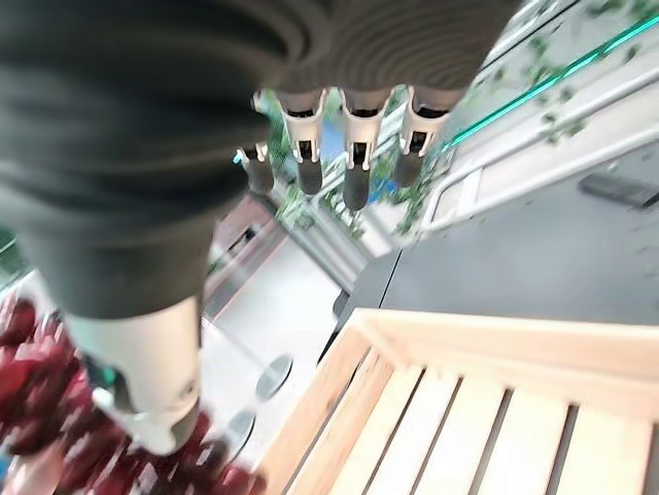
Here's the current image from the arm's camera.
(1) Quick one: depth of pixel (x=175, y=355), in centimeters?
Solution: 9.3 centimeters
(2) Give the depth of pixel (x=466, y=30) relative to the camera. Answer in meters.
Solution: 0.070 meters
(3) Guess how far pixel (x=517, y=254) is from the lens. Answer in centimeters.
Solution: 58.3 centimeters
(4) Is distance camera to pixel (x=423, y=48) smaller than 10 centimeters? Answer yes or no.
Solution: yes
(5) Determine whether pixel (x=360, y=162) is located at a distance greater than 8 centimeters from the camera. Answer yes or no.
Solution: yes
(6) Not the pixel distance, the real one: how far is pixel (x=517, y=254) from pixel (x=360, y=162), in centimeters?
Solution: 53.7 centimeters
